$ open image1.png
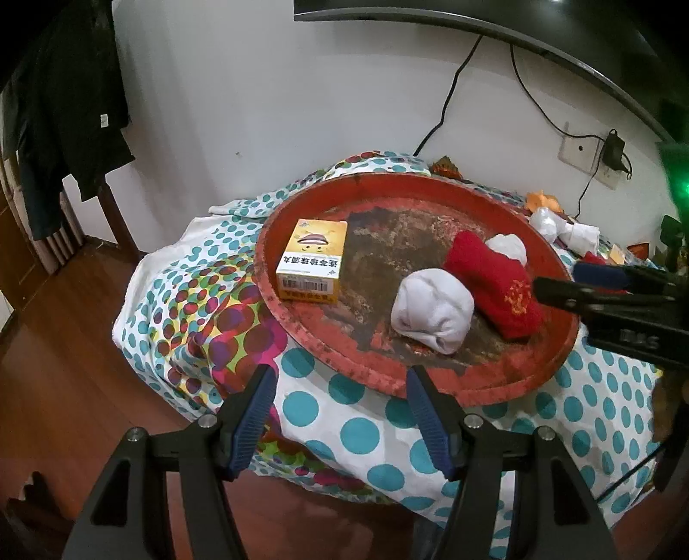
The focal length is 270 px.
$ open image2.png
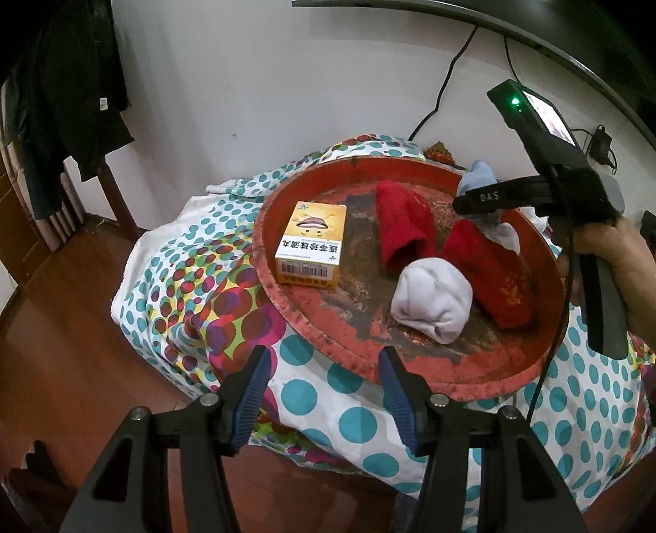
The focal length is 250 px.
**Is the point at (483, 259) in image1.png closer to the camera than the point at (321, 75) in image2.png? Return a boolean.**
true

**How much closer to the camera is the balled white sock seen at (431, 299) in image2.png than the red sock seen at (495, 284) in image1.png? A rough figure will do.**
3 centimeters

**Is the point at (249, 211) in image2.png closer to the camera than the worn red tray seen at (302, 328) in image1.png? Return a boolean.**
false

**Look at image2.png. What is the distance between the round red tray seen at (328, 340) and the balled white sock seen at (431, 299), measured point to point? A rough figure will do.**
about 8 centimeters

